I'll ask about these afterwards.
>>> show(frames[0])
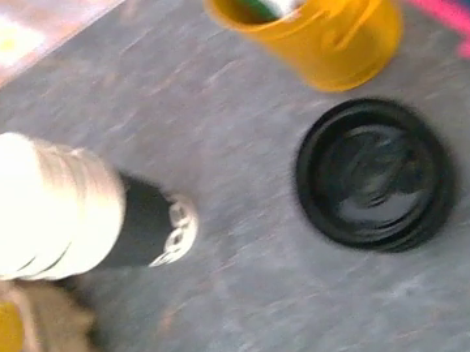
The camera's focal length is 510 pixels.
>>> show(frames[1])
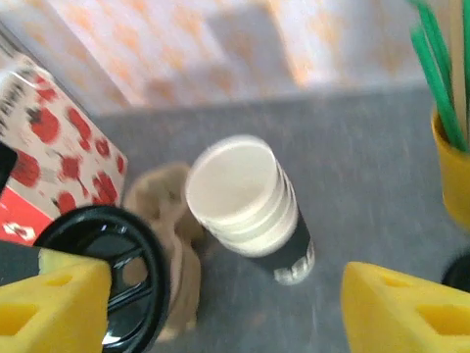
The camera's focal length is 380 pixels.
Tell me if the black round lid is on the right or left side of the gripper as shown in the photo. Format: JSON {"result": "left"}
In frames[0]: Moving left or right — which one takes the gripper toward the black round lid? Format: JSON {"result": "right"}
